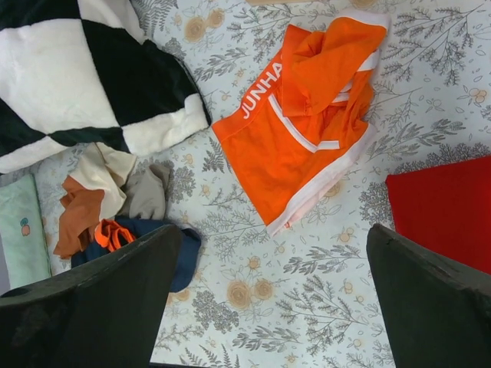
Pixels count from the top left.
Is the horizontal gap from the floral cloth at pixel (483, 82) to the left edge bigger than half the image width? yes
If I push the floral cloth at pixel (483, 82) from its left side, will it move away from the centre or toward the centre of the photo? away from the centre
